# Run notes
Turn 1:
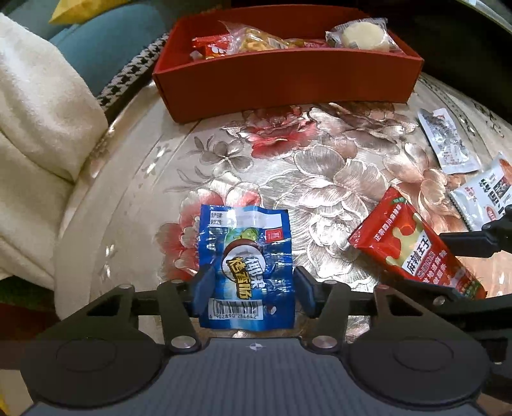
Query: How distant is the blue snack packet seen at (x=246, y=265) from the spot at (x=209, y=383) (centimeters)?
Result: 10.1 cm
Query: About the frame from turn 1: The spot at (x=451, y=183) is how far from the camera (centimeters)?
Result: 17.9 cm
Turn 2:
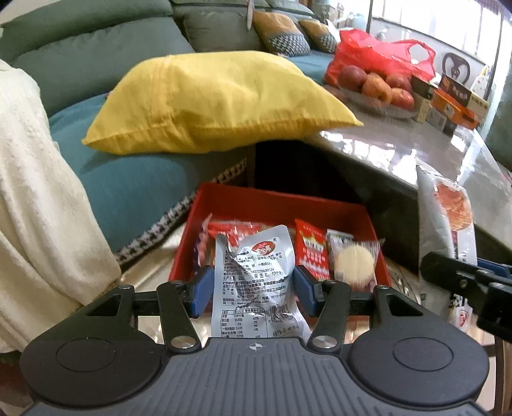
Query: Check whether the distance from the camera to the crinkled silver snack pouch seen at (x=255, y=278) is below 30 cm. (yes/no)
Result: yes
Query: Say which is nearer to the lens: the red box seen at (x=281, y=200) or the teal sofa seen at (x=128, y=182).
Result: the teal sofa
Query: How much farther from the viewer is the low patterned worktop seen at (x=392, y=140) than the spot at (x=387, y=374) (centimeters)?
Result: 36.7 cm
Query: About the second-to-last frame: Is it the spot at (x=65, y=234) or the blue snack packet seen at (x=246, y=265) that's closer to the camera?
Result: the blue snack packet seen at (x=246, y=265)
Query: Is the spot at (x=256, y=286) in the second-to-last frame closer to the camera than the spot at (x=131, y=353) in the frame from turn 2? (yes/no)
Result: no
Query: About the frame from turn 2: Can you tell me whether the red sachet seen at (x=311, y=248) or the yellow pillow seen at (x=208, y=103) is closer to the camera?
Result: the yellow pillow
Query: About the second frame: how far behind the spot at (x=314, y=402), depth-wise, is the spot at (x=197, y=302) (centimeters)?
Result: 6.1 cm
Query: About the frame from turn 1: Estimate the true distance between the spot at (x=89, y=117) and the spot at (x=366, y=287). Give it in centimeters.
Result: 32.7 cm
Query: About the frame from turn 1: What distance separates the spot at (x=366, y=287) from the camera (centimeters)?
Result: 15.7 cm
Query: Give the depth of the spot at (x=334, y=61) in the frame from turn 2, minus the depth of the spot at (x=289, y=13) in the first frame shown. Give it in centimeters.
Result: 40.9 cm
